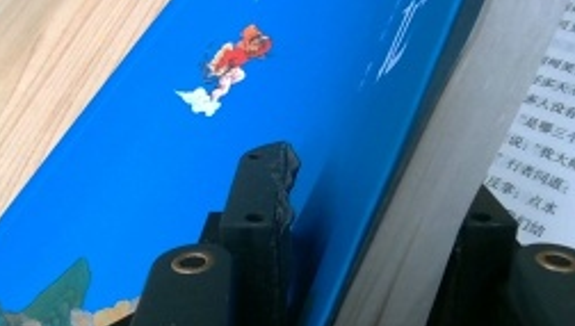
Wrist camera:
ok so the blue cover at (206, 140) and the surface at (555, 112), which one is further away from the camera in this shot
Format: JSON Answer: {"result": "blue cover at (206, 140)"}
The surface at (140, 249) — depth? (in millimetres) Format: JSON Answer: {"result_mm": 167}
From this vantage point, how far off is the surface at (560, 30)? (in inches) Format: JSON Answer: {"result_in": 6.3}
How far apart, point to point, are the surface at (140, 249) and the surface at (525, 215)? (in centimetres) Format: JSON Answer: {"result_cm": 12.3}
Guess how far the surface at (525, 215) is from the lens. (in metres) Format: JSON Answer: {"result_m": 0.140}
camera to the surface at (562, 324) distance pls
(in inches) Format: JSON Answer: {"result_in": 2.3}
